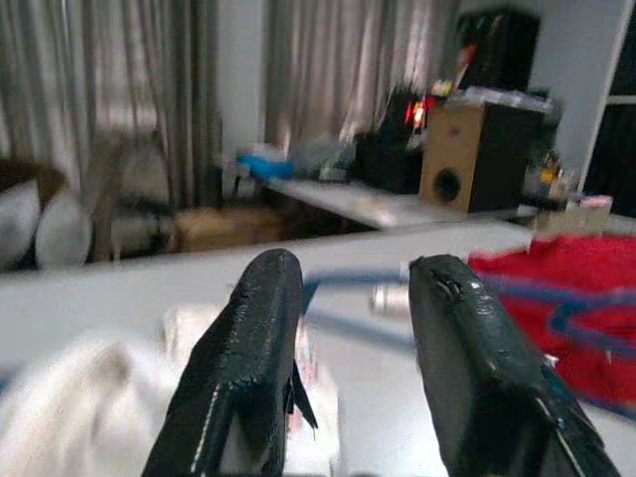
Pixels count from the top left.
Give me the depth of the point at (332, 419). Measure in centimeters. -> 36.5
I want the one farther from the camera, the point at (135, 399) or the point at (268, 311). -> point at (135, 399)
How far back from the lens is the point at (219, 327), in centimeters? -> 6.7
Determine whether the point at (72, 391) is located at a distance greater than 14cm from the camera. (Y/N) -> Y
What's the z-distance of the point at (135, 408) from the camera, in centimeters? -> 23.5
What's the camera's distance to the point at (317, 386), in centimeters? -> 41.4
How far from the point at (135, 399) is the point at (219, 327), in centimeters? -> 21.4
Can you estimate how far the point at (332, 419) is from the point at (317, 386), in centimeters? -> 5.3
